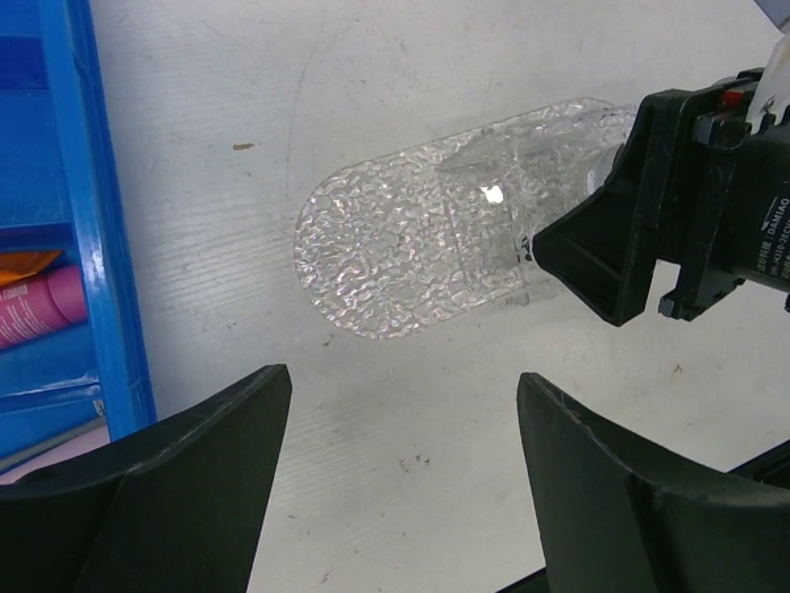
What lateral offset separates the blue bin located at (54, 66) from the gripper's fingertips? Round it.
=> 0.15 meters to the left
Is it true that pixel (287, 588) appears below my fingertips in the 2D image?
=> yes
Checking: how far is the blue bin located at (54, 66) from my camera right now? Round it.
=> about 0.21 meters
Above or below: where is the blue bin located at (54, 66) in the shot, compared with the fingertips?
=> above
